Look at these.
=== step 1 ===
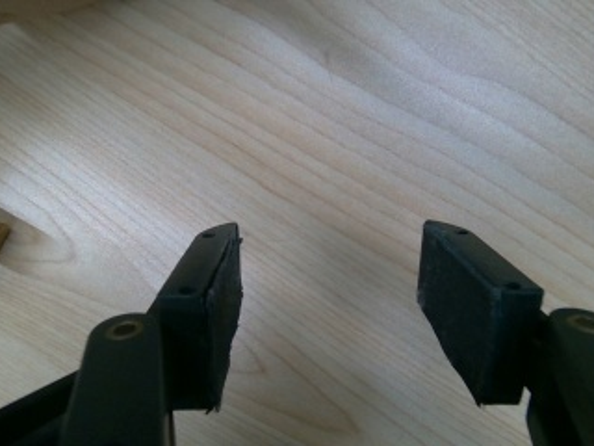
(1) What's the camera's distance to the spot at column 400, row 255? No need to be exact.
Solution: 14 cm.
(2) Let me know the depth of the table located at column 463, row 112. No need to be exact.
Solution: 14 cm.
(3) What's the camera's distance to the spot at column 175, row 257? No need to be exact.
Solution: 14 cm.
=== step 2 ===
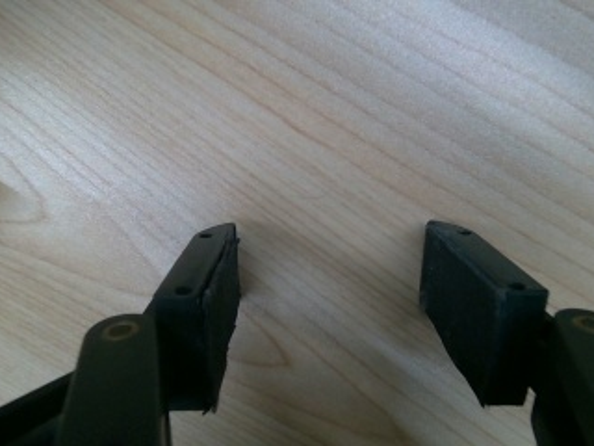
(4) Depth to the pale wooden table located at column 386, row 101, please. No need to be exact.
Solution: 10 cm.
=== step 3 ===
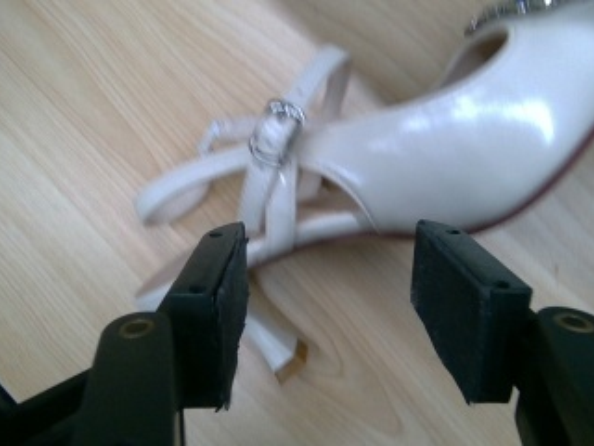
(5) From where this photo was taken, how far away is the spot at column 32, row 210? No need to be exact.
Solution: 19 cm.
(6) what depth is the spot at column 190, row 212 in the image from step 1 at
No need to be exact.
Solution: 14 cm.
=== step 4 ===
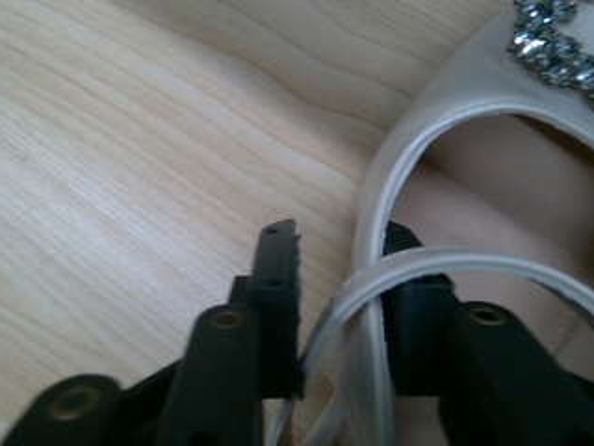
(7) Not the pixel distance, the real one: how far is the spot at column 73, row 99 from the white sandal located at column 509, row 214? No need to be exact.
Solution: 15 cm.
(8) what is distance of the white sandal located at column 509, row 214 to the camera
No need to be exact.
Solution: 13 cm.
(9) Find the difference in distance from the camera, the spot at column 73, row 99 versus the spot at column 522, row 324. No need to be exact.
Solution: 7 cm.
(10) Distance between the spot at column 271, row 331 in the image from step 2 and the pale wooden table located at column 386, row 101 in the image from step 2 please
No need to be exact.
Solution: 7 cm.
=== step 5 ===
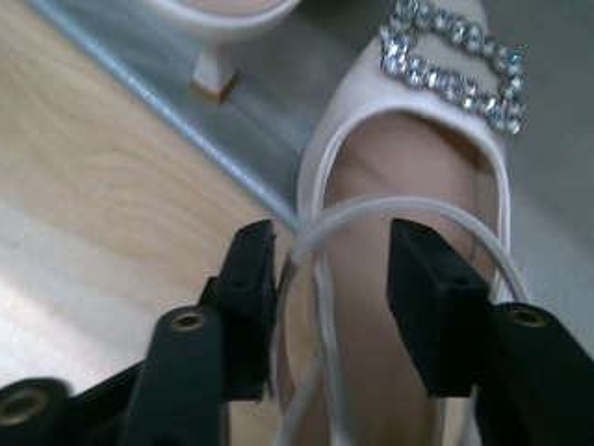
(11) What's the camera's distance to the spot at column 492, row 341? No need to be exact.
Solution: 7 cm.
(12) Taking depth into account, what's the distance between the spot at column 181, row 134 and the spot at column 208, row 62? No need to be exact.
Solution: 3 cm.
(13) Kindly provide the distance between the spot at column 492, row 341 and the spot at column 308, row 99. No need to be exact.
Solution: 14 cm.
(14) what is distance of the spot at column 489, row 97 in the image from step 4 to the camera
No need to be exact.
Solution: 9 cm.
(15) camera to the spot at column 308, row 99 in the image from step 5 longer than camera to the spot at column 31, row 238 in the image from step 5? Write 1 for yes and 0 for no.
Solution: 1
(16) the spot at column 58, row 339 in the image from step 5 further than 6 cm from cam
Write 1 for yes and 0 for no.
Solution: 1
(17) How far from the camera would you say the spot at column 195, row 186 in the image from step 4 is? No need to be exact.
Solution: 13 cm.
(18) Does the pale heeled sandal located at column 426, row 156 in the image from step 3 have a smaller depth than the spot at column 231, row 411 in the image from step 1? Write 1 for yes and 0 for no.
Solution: 1
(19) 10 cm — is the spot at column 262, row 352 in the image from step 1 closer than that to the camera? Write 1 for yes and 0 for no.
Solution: 0
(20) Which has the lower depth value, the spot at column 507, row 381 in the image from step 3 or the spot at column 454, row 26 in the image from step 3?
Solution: The spot at column 507, row 381 in the image from step 3.
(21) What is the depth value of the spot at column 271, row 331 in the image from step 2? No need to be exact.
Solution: 11 cm.
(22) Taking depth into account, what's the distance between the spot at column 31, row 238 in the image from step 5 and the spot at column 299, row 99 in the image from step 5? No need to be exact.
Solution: 13 cm.
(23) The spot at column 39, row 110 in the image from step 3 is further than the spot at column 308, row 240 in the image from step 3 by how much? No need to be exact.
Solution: 6 cm.
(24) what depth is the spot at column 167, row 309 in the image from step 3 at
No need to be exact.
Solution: 7 cm.
